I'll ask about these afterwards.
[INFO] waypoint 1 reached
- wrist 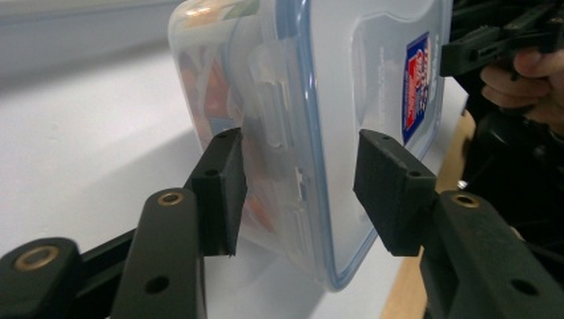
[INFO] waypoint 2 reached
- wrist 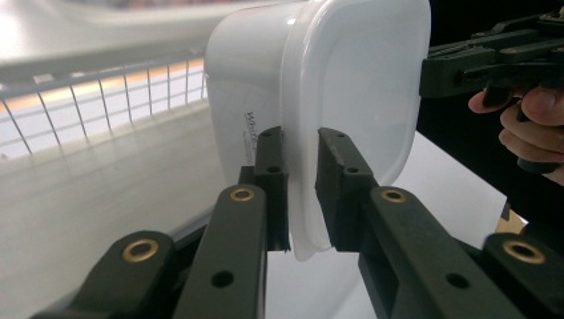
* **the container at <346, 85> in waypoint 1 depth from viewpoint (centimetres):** 11.4
